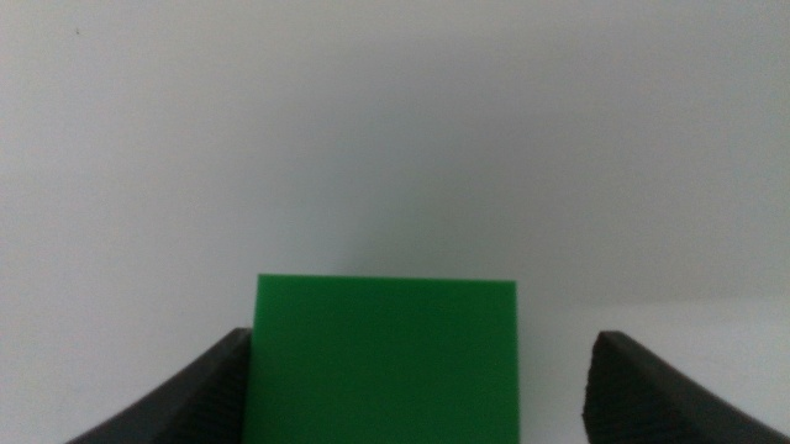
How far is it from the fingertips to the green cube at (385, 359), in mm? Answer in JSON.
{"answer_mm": 14}
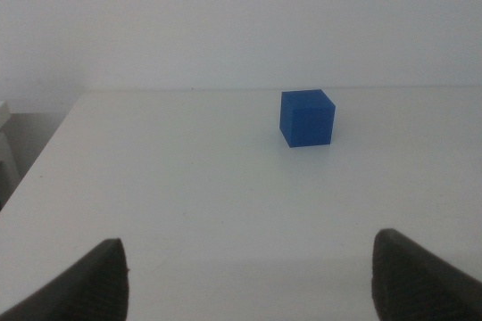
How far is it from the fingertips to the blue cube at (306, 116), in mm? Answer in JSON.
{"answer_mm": 358}
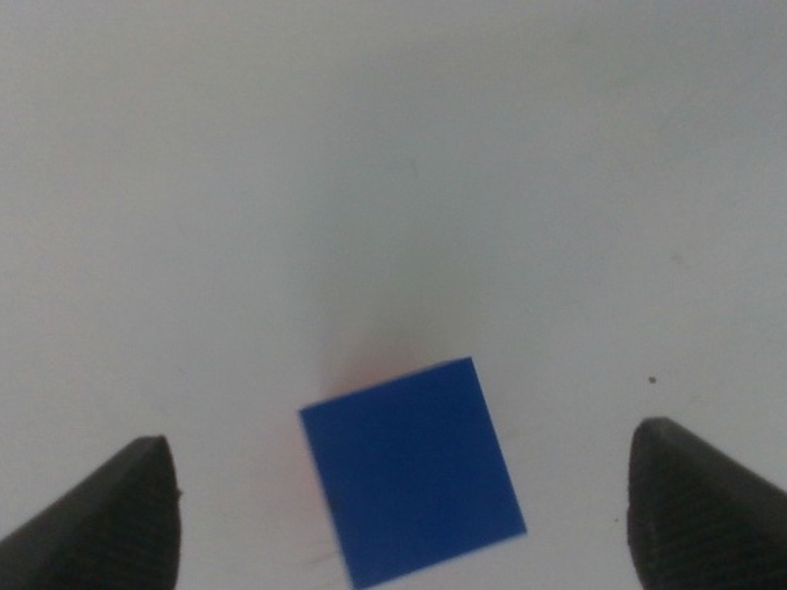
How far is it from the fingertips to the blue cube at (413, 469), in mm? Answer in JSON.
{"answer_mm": 119}
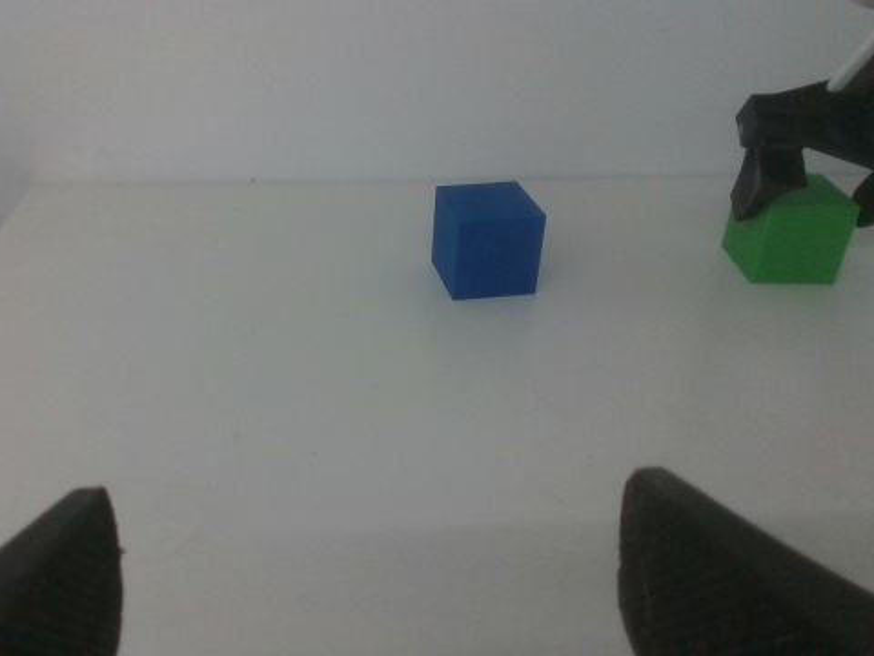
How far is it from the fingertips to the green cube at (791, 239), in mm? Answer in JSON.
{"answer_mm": 447}
